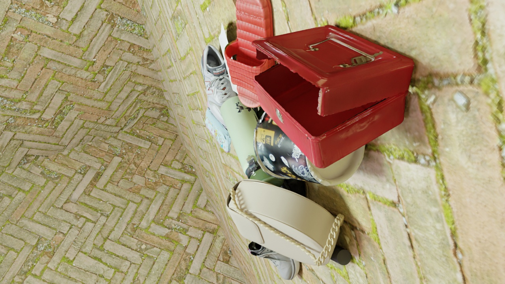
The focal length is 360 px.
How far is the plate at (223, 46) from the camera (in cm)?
87.1
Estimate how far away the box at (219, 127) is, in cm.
113.2
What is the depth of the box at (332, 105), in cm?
43.0
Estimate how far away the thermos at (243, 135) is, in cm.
79.2
